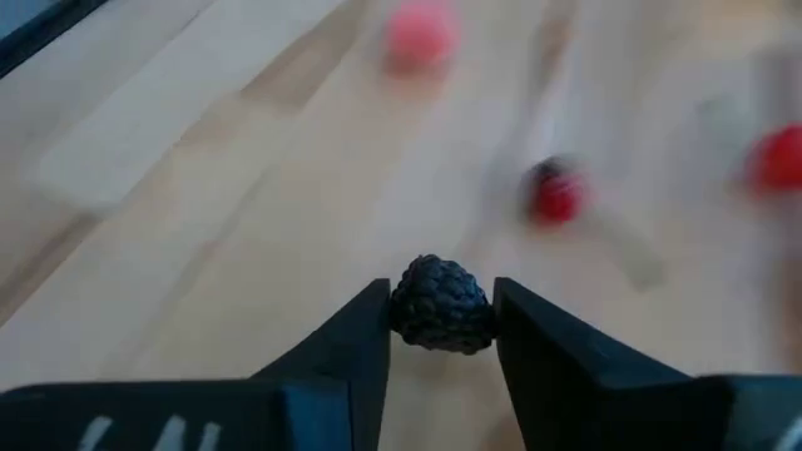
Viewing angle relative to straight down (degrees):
30
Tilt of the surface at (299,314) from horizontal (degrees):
0
